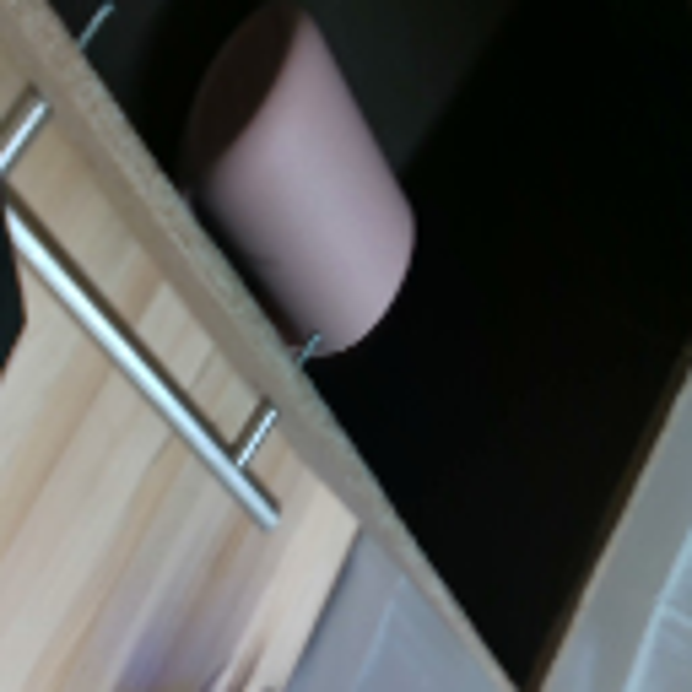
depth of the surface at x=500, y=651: 332 millimeters
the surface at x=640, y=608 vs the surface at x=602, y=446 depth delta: 295 millimeters
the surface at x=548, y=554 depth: 339 millimeters
